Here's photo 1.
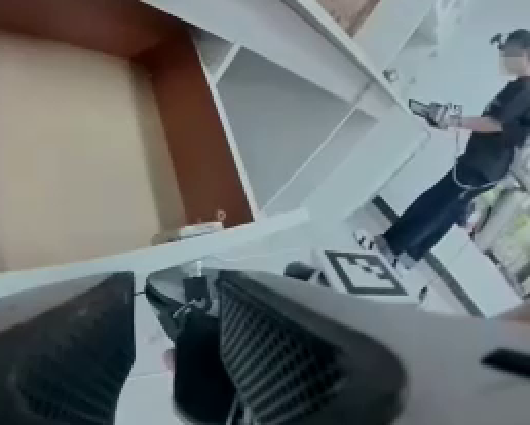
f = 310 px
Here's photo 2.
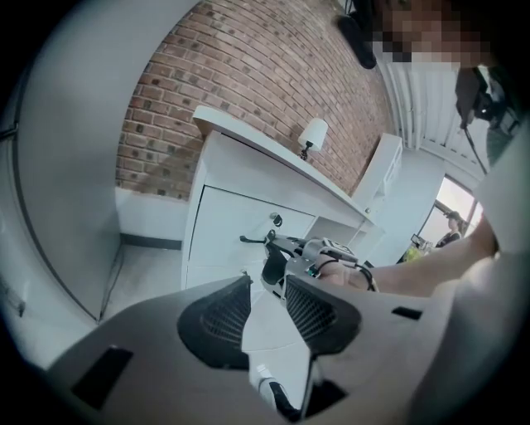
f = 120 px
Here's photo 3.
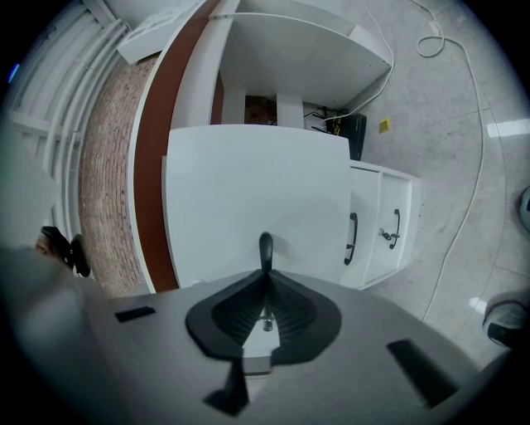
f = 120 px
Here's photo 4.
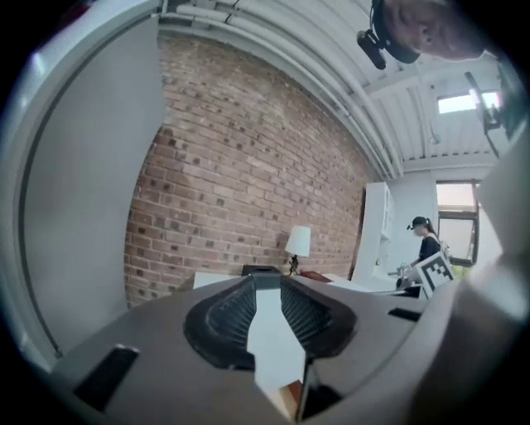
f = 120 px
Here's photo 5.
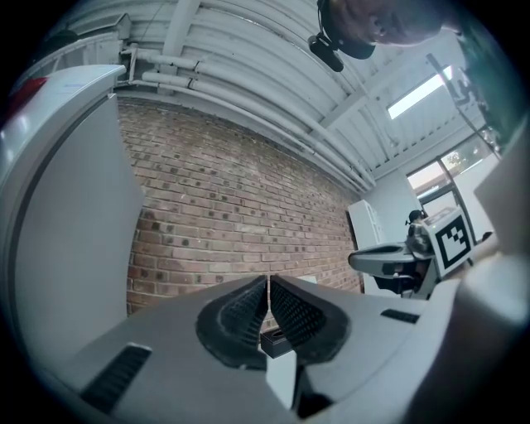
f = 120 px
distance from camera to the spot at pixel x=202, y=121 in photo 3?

around 0.174 m

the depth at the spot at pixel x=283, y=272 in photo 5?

around 0.792 m

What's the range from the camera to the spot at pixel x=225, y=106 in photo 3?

around 0.488 m

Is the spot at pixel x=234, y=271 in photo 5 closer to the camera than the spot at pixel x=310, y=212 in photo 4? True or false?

true

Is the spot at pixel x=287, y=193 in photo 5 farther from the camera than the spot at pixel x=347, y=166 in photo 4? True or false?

false

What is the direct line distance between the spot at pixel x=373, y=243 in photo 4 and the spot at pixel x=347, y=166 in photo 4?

around 0.963 m

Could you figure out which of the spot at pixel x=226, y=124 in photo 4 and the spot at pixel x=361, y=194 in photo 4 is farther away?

the spot at pixel x=361, y=194 in photo 4

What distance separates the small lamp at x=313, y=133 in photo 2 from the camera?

around 0.632 m

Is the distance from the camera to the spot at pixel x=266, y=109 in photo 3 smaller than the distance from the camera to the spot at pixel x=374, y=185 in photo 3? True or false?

false

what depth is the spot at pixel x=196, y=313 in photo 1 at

around 0.234 m

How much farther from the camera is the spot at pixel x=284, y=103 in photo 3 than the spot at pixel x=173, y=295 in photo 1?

0.279 m

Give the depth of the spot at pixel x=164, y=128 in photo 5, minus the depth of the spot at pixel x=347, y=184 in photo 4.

-0.598 m

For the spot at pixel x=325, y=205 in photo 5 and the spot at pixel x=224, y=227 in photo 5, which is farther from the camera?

the spot at pixel x=325, y=205 in photo 5

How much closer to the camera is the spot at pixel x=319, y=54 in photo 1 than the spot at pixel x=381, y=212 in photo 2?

1.320 m

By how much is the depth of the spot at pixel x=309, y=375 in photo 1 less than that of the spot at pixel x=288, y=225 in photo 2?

0.232 m

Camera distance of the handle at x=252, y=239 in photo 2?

around 0.284 m

